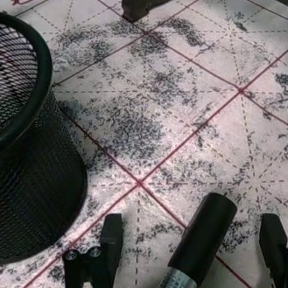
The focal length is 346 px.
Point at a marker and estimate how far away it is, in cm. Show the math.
Position in the image: (194, 250)
Endpoints: (180, 242), (213, 258)
Span in the image = √((213 - 180)² + (258 - 242)²) = 37 px
True span ≈ 1.8 cm
Distance from the camera = focal length × true span / span in the image = 346 × 1.8 / 37 = 16.8 cm
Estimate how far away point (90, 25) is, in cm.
29.4
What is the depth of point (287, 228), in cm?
19.2
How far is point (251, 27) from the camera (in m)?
0.296
